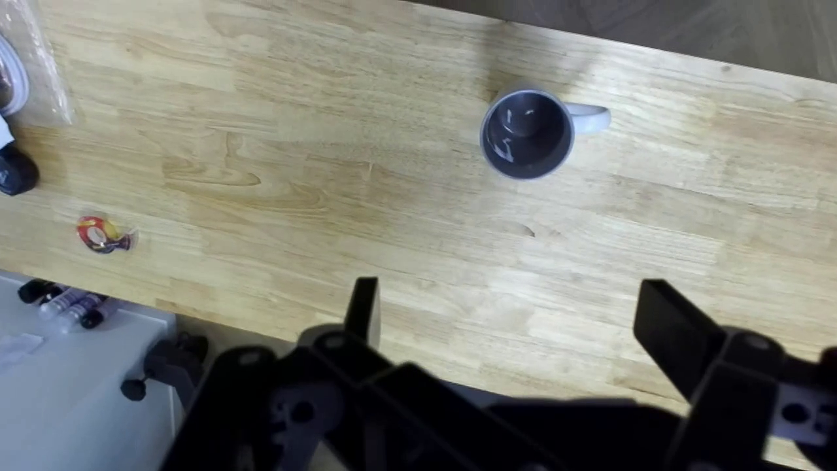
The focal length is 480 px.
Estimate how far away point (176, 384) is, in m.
1.59
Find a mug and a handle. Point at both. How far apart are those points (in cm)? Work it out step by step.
Mug: at (533, 123), depth ≈ 54.4 cm
Handle: at (591, 116), depth ≈ 44.3 cm
Gap across the image ≈ 3.5 cm
Depth gap = 54.4 − 44.3 = 10.1 cm
Straight-line distance = √(gap across the image² + depth gap²) = √(3.5² + 10.1²) = 10.7 cm
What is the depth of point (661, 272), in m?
0.61
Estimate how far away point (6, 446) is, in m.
1.21
